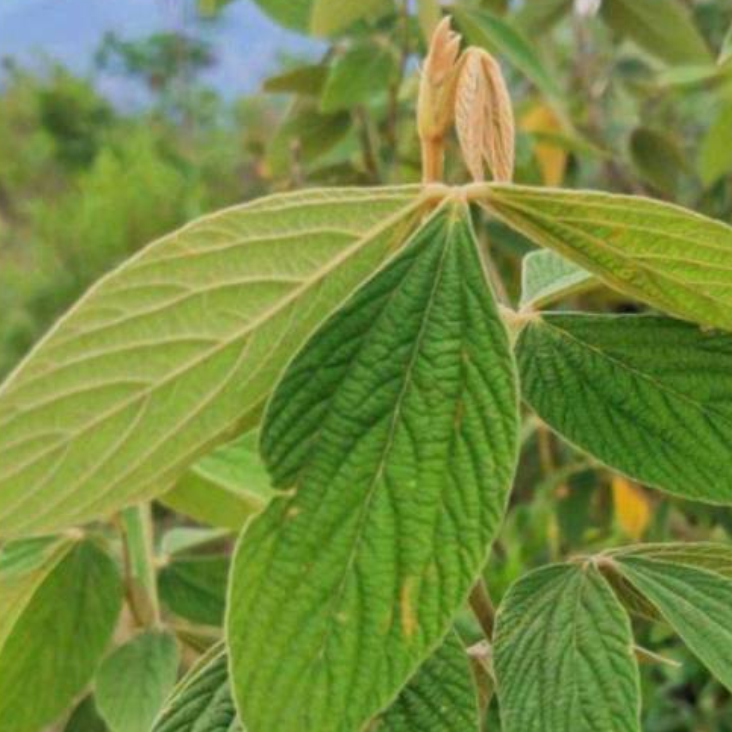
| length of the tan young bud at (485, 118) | 1 inch. |
